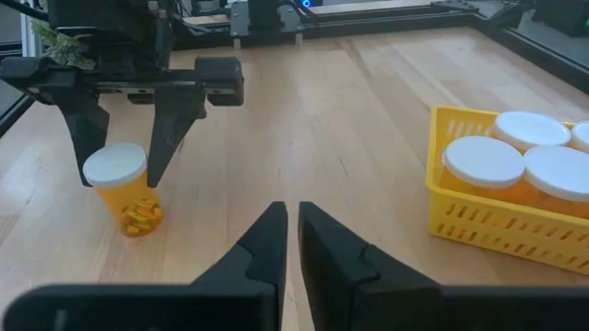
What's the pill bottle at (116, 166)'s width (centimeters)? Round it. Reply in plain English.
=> From the image, the width of the pill bottle at (116, 166) is estimated at 4 centimeters.
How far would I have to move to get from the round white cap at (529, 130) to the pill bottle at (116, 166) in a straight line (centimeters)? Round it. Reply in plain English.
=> The 3D distance between the round white cap at (529, 130) and the pill bottle at (116, 166) comes to 30 centimeters.
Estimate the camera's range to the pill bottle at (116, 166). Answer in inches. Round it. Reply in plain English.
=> In this image, the depth of the pill bottle at (116, 166) is roughly 9 inches.
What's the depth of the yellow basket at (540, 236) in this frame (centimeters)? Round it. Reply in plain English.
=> From the lens, the yellow basket at (540, 236) is about 21 centimeters away.
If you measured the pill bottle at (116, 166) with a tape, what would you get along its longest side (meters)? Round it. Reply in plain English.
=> From one end to the other, the pill bottle at (116, 166) is roughly 0.07 meters.
